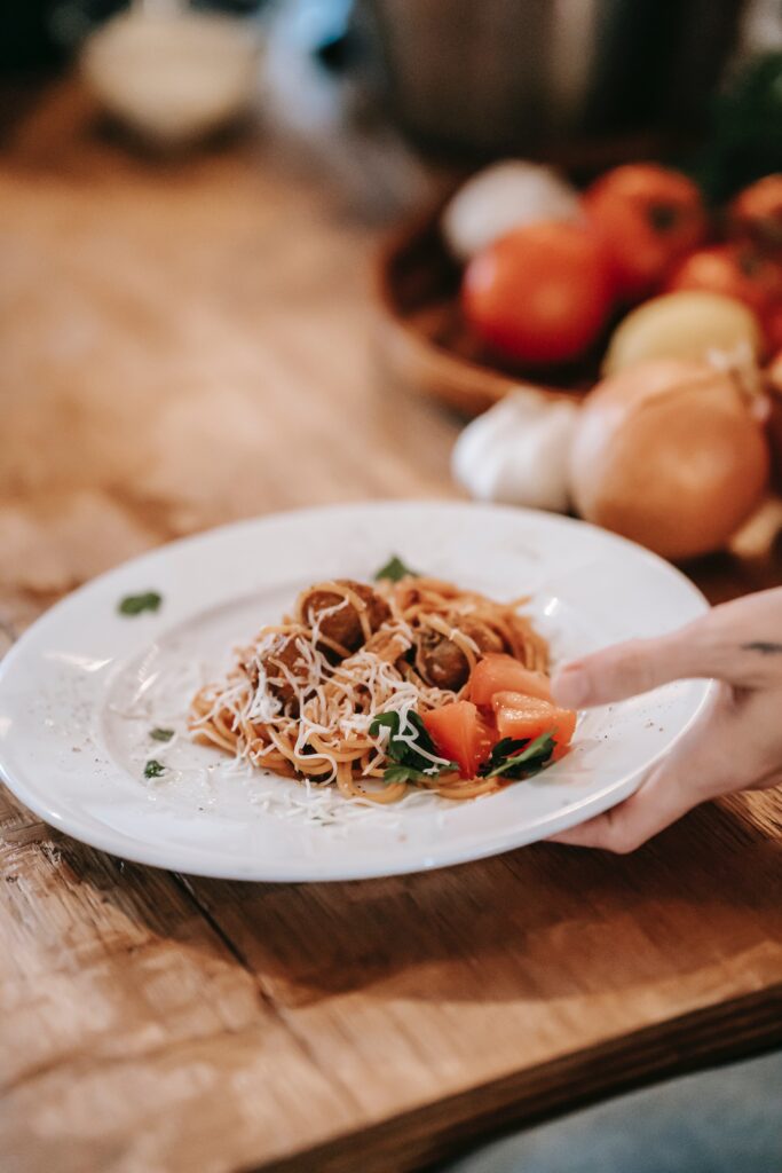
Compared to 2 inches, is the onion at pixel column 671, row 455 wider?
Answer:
Yes
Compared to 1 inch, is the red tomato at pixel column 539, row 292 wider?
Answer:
Yes
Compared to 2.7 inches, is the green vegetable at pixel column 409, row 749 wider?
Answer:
No
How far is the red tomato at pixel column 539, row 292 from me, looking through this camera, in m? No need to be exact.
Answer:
I'd say 1.04 meters.
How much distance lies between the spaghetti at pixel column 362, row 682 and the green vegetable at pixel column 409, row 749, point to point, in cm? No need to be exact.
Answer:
approx 4 centimeters
